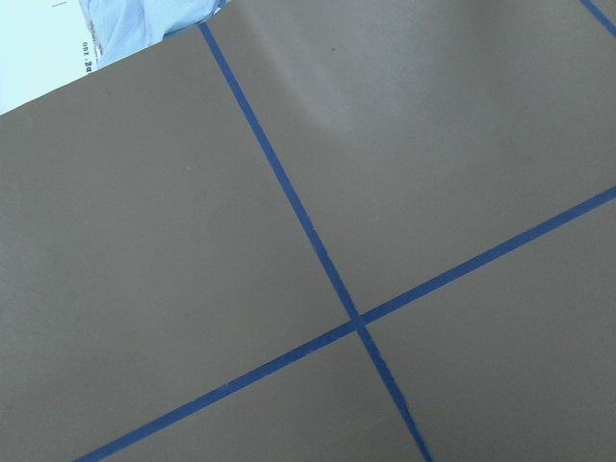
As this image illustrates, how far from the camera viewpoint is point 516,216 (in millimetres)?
431

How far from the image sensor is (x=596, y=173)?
0.436m

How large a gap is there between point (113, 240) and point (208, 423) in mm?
208

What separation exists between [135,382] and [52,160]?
10.53 inches

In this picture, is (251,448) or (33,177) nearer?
(251,448)

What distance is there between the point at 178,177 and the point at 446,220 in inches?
11.01

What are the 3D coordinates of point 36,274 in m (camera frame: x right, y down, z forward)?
(-0.280, 0.042, 0.459)

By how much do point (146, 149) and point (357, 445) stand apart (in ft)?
1.206

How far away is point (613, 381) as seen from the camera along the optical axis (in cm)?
37.7

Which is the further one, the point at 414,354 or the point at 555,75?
the point at 555,75

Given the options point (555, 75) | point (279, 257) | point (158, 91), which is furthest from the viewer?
point (158, 91)

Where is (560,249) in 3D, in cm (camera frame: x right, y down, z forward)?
(23.4, 1.5, 41.5)

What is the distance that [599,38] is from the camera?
1.582 feet

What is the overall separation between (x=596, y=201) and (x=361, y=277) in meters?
0.237

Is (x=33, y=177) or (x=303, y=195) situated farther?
(x=33, y=177)

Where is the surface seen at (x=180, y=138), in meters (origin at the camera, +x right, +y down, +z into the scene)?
(-0.141, -0.105, 0.493)

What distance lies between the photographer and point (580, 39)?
0.484 meters

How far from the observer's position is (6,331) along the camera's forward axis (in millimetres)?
443

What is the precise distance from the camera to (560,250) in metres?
0.415

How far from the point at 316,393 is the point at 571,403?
8.49 inches

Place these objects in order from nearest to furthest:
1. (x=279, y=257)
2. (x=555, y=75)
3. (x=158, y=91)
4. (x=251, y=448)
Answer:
(x=251, y=448), (x=279, y=257), (x=555, y=75), (x=158, y=91)

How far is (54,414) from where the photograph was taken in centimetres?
41.4

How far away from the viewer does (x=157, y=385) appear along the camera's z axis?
413mm
